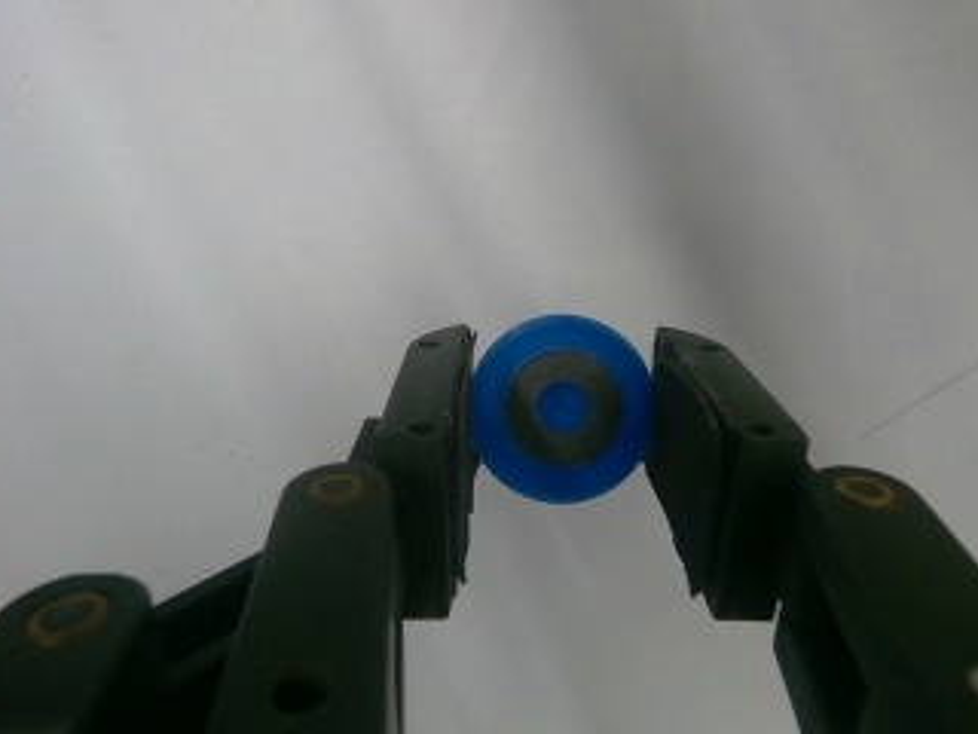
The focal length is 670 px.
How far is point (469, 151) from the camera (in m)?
0.154
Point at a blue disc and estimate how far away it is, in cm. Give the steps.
Pixel: (560, 374)
Edges: (560, 316), (560, 503)
Span in pixels = 503 − 316 = 187 px
Actual span ≈ 2.5 cm
Distance from the camera = focal length × actual span ÷ span in pixels = 670 × 2.5 ÷ 187 = 9.0 cm
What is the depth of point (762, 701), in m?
0.163
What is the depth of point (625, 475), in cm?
9.1
